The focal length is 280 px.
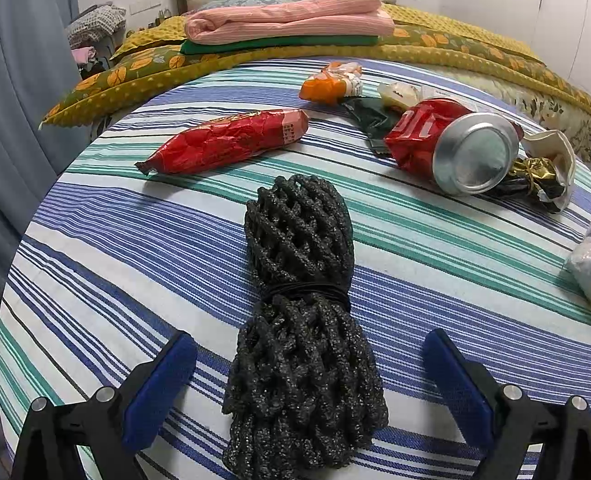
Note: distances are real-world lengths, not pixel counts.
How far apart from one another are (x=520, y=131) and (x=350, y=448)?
0.673 feet

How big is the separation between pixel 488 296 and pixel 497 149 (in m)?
0.091

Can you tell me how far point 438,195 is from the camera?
16.7cm

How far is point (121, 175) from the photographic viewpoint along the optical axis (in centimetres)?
19.9

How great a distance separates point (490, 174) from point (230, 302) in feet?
0.565

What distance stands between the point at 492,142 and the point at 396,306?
116mm

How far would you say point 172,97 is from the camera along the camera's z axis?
30.7 cm

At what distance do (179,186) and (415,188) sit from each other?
0.160 meters

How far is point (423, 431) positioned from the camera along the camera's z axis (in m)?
0.082

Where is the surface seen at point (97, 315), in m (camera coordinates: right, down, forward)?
(-0.108, 0.038, 0.120)

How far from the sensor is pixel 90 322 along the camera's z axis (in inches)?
4.58

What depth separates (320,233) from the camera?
10.6 cm

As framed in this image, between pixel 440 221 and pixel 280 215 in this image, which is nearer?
pixel 280 215

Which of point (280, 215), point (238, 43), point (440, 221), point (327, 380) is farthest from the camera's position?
point (238, 43)

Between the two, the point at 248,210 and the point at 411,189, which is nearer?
the point at 248,210

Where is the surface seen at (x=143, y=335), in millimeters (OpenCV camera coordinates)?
(-73, 44, 113)

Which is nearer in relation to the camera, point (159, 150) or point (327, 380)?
point (327, 380)

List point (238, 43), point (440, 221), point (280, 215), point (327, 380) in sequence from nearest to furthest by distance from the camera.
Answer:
point (327, 380) → point (280, 215) → point (440, 221) → point (238, 43)

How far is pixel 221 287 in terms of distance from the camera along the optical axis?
0.129 meters

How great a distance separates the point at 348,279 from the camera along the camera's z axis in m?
0.103

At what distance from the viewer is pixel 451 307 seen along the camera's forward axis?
0.117m

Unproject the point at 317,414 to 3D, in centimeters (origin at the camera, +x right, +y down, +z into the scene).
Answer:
(0.6, 4.8, 6.7)

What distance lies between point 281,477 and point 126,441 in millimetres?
44
